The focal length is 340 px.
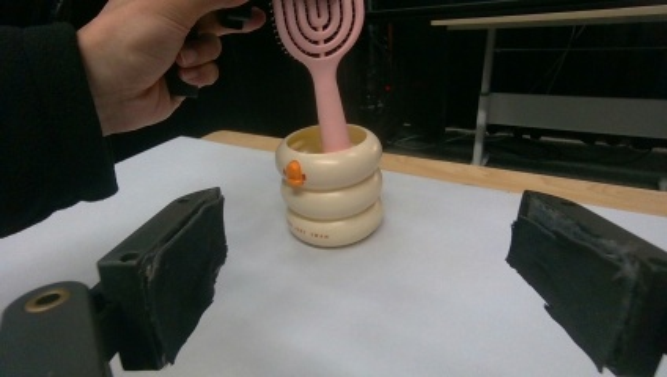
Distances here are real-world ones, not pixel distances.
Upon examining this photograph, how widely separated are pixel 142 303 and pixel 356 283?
243mm

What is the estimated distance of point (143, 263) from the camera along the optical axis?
6.3cm

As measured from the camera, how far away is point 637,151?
1.735 meters

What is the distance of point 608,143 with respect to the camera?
5.955 ft

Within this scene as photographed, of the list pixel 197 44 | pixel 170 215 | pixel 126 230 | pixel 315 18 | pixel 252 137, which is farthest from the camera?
pixel 252 137

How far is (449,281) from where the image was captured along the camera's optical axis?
0.927 ft

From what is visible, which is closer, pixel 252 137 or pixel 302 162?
pixel 302 162

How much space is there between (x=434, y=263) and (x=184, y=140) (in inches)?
21.40

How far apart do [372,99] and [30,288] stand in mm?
1852

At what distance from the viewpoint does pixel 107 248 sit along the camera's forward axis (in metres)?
0.366

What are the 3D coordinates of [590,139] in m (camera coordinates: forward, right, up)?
(1.830, 1.390, 0.265)

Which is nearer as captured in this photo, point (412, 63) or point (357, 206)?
point (357, 206)

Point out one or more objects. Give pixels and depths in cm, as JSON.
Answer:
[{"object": "cup", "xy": [331, 189], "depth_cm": 30.2}, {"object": "brush", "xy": [320, 32], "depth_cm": 27.6}]

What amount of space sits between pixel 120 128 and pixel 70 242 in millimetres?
248

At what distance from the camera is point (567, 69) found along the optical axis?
62.28 inches

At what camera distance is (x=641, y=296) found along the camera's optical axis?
0.062m

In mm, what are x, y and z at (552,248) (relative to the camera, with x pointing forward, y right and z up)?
(81, 52, -14)

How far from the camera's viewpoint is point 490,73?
1.508m
